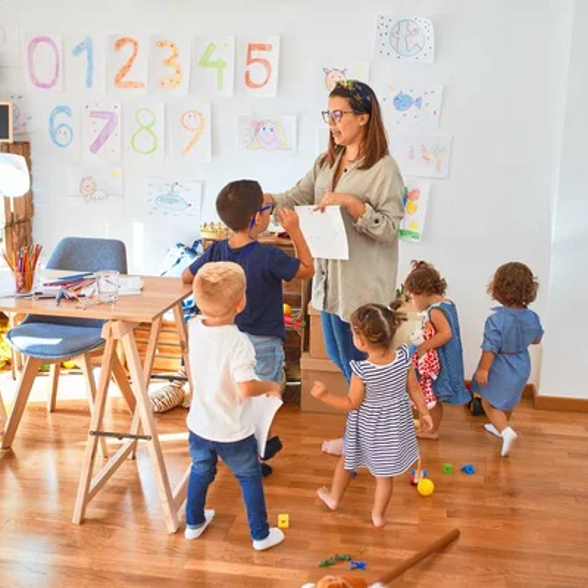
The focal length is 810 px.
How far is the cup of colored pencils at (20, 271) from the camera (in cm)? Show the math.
Edges: (23, 246), (22, 294)
True size ≈ 16.7 cm
Size in pixels = √((23 − 22)² + (294 − 246)²) = 48 px
Depth = focal length × true size / size in pixels = 810 × 16.7 / 48 = 281.8 cm
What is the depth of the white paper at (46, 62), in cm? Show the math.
Edges: (43, 34), (43, 90)
True size ≈ 28.8 cm
Size in pixels = 90 − 34 = 56 px
Depth = focal length × true size / size in pixels = 810 × 28.8 / 56 = 416.6 cm
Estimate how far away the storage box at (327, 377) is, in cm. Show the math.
Edges: (323, 357), (323, 413)
True size ≈ 26.5 cm
Size in pixels = 413 − 357 = 56 px
Depth = focal length × true size / size in pixels = 810 × 26.5 / 56 = 383.3 cm
